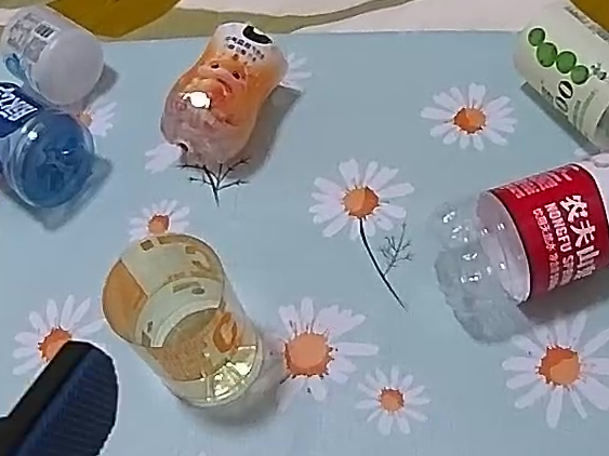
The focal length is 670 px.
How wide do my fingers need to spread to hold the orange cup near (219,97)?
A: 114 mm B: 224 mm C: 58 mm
C
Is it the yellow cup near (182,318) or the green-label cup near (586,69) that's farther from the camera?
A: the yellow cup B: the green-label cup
B
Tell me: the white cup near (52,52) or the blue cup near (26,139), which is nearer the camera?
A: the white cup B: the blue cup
B
